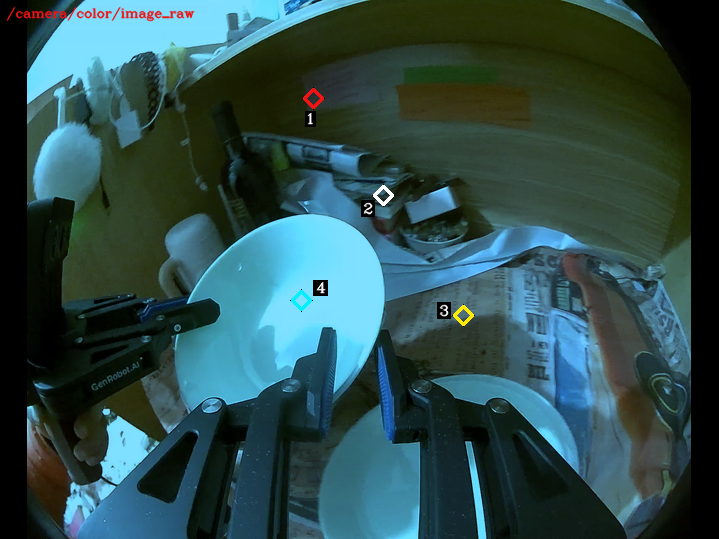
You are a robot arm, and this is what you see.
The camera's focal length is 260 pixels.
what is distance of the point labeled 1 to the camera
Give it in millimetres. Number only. 391
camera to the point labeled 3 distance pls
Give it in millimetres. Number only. 284
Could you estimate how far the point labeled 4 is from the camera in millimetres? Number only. 178
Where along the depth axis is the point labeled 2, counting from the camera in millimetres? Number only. 340
